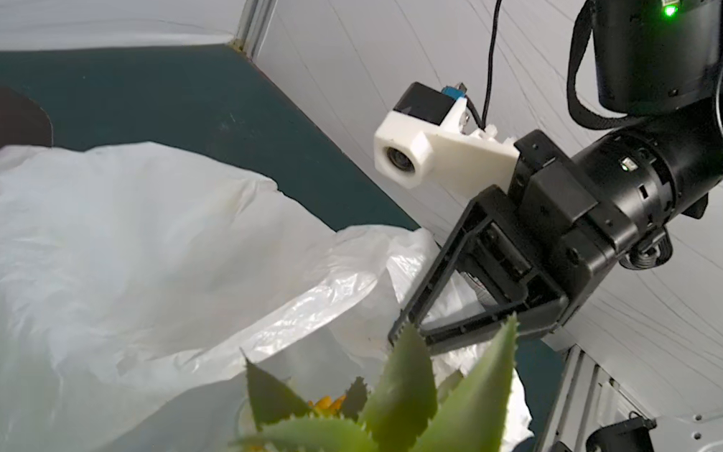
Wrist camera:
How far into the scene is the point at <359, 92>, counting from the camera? Maybe 79.2 cm.
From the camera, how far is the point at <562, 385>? Maybe 63.4 cm.
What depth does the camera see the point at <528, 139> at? Looks like 22.6 cm.
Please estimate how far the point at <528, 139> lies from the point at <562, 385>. Around 51.7 cm.
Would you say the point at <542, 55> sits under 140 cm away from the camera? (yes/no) Yes
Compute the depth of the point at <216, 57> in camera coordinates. Roughly 77.3 cm from the viewpoint.
